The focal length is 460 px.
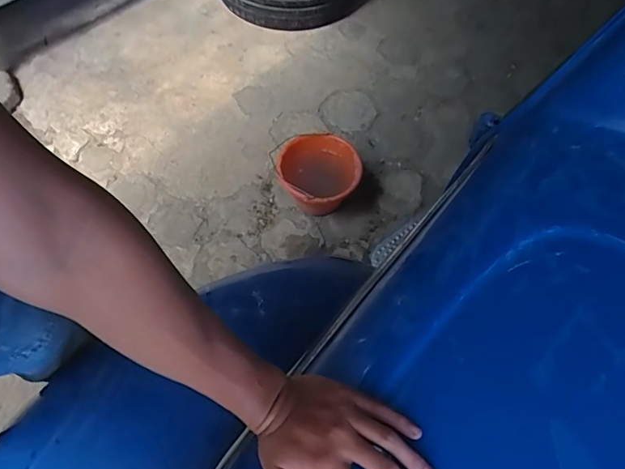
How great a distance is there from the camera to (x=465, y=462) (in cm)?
38.4

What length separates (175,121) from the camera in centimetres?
158.6

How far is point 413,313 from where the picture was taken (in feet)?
1.477

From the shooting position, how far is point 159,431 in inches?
20.95

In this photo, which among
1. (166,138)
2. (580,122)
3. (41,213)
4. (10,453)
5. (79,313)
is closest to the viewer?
(41,213)

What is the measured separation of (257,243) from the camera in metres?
1.370

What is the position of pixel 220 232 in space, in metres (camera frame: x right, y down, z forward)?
(-0.280, -0.008, 1.393)

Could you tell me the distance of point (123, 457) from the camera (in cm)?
52.9

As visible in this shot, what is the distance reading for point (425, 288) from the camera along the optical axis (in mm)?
464

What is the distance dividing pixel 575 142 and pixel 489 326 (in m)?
0.222

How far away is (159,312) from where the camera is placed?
0.299 metres

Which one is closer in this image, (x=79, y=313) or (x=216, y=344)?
(x=79, y=313)

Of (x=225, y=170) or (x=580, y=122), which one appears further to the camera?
(x=225, y=170)

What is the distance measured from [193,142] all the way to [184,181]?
154 mm

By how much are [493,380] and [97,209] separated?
1.122ft

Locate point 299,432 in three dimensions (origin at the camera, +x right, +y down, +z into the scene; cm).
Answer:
(-1.1, 16.5, 38.8)

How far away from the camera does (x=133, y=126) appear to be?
1553 mm

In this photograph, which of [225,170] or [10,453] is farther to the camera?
[225,170]

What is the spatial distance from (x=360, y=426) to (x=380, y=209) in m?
1.082

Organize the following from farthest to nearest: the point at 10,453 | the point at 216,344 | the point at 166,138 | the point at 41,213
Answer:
the point at 166,138 > the point at 10,453 > the point at 216,344 > the point at 41,213

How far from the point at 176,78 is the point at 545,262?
1.540 m

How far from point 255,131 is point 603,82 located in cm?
120.2

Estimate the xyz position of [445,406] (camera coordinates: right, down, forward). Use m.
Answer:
(0.113, 0.146, 0.400)
